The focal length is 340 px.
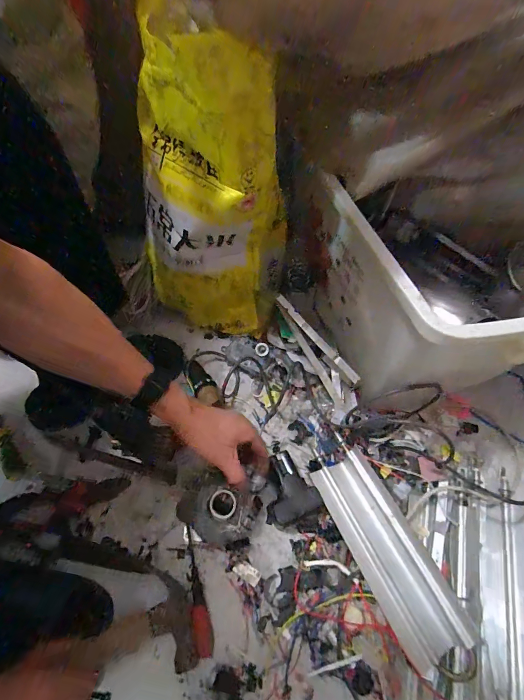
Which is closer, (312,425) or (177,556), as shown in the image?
(177,556)

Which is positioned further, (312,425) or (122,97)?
(312,425)

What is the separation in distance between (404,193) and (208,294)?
0.359 m

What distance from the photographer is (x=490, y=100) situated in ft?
1.170

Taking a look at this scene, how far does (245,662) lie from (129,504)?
0.272 metres

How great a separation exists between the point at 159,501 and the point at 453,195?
2.061 ft

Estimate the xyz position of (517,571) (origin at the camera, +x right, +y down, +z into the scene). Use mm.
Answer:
(382, 331, 512)

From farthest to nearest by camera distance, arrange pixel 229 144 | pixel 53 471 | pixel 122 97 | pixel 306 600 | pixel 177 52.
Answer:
pixel 53 471 > pixel 306 600 > pixel 122 97 > pixel 229 144 > pixel 177 52

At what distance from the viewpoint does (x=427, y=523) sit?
1.712 feet

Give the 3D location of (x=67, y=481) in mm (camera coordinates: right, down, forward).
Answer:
(-321, 216, 565)

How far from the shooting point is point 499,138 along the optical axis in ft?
1.296

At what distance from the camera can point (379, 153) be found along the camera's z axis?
44.2cm

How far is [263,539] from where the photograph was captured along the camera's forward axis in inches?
20.92

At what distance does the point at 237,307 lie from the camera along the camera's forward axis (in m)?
0.652

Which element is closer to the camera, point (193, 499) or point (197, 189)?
point (197, 189)

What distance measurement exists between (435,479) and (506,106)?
495 mm

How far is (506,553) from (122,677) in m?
0.576

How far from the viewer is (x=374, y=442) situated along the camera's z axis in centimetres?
60.9

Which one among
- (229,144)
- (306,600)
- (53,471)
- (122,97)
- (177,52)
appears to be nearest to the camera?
(177,52)

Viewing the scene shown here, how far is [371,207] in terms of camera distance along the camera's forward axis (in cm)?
51.5

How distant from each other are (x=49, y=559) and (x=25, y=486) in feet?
0.399

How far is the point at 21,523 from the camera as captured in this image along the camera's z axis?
0.524 metres

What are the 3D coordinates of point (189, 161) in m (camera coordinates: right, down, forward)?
(-0.093, -0.240, 0.435)
